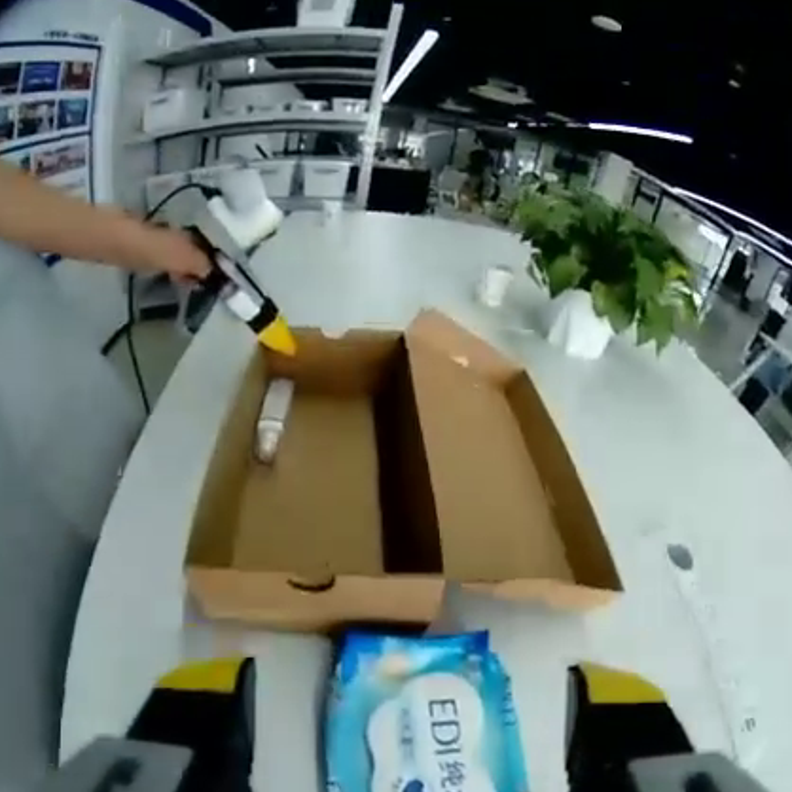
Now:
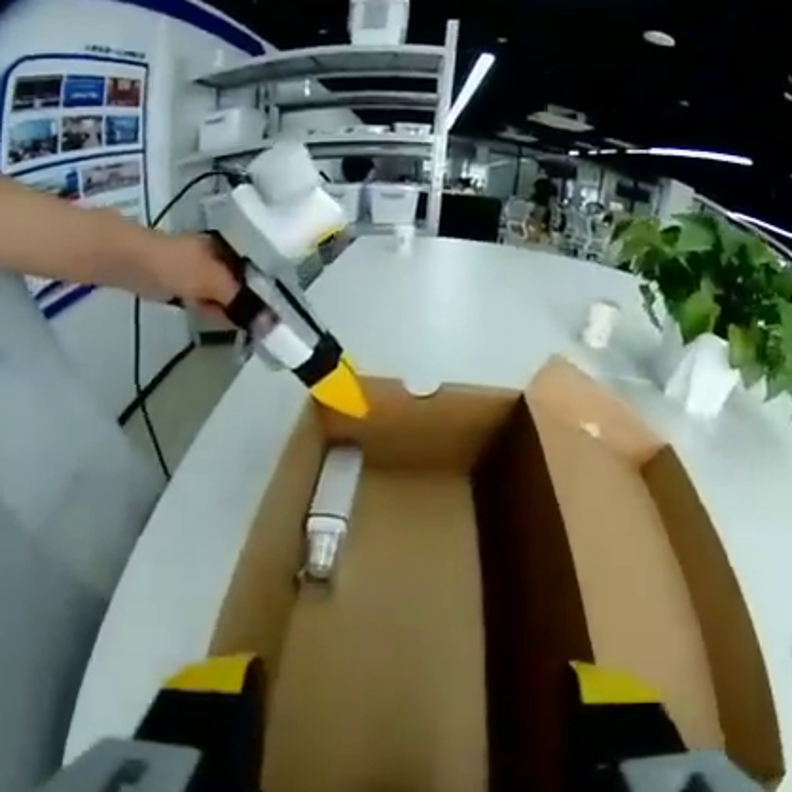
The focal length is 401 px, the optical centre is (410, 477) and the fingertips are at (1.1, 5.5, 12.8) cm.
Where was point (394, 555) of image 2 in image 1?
[316, 448]
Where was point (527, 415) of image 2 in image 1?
[405, 349]
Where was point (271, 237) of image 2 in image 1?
[234, 234]
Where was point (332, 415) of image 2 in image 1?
[272, 354]
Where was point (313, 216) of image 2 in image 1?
[263, 219]
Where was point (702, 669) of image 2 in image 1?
[550, 531]
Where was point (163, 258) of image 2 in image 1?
[156, 246]
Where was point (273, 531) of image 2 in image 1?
[234, 435]
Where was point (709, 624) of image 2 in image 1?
[553, 494]
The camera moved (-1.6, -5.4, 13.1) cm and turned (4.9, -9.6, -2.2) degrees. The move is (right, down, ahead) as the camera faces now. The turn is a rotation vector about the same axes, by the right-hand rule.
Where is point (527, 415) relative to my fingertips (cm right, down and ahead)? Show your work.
Same point in image 1: (405, 349)
Lens distortion: too large to triangulate
Depth ≈ 26.9 cm
Right of the camera ≈ 8.1 cm
Down from the camera ≈ -4.3 cm
From the fingertips = (right, down, depth) − fingertips = (8.1, -4.3, 26.9) − (1.1, 5.5, 12.8) = (7.0, -9.8, 14.1) cm
Between the fingers? no
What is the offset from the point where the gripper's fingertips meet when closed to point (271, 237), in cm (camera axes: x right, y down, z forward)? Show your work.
Same point in image 1: (234, 234)
Lens distortion: too large to triangulate
Depth ≈ 19.7 cm
Right of the camera ≈ -8.3 cm
Down from the camera ≈ -14.3 cm
From the fingertips = (right, down, depth) − fingertips = (-8.3, -14.3, 19.7) − (1.1, 5.5, 12.8) = (-9.4, -19.8, 6.9) cm
Between the fingers? no
